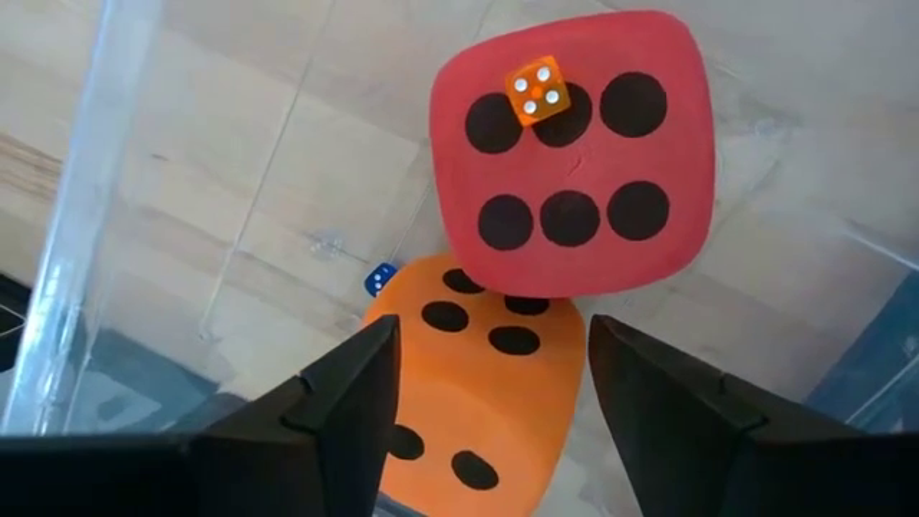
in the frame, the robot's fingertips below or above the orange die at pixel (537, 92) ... Below.
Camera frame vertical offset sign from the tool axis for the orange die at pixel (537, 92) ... Up.
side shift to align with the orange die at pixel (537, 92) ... Right by 1.0cm.
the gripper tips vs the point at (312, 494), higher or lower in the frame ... Higher.
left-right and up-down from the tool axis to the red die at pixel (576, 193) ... Right by 2.3cm, up by 2.6cm.
